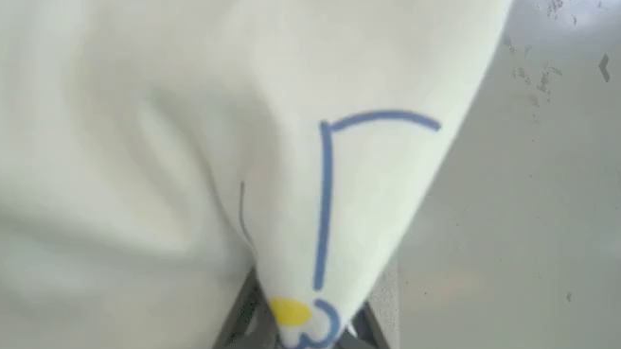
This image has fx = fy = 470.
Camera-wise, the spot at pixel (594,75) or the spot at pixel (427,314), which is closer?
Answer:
the spot at pixel (427,314)
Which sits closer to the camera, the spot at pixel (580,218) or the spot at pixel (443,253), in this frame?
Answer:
the spot at pixel (443,253)
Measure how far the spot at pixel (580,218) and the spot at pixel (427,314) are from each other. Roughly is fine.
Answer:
approximately 319 mm
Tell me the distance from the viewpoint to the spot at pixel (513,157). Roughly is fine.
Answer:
approximately 598 mm
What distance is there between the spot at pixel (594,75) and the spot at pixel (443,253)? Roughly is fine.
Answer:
approximately 412 mm
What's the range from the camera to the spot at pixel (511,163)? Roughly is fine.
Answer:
approximately 594 mm
